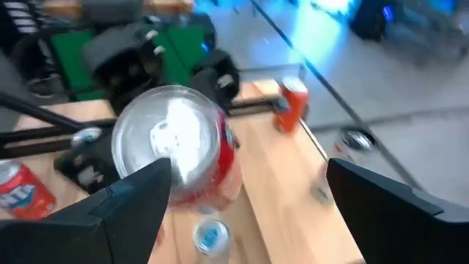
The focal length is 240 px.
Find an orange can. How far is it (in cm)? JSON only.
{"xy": [294, 89], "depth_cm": 50.7}
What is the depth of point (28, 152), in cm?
55.9
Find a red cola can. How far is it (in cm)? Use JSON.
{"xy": [26, 198], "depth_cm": 40.6}
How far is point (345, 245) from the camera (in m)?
0.401
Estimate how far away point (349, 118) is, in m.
1.994
